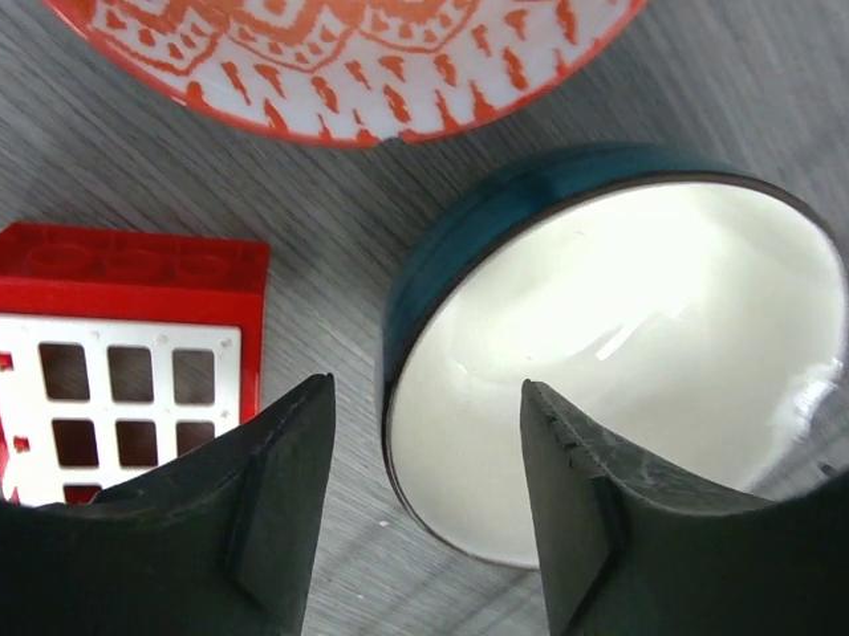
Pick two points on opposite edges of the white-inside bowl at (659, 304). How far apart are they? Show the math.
True size ≈ 10.5 cm
Edge pixels: (388, 447), (846, 278)
Apparent size = √((846 - 388)² + (447 - 278)²) = 488 px
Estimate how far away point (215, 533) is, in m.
0.070
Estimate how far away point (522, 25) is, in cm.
10.1
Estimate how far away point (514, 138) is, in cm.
15.9
